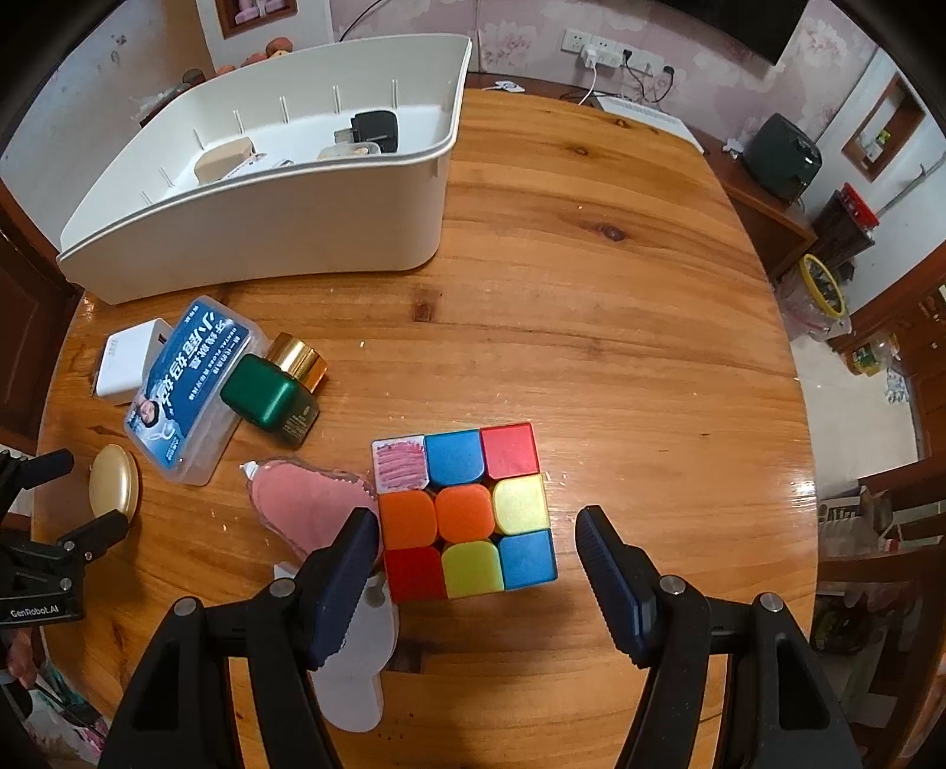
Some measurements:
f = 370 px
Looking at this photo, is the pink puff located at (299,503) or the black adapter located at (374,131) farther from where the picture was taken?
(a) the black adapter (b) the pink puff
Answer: a
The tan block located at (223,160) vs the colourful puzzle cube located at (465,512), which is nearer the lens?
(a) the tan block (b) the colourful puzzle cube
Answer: b
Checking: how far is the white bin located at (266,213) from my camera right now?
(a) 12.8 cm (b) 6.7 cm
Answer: a
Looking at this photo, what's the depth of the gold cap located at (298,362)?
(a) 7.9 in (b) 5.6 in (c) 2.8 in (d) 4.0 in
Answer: b
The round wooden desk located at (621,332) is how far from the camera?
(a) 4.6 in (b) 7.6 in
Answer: b
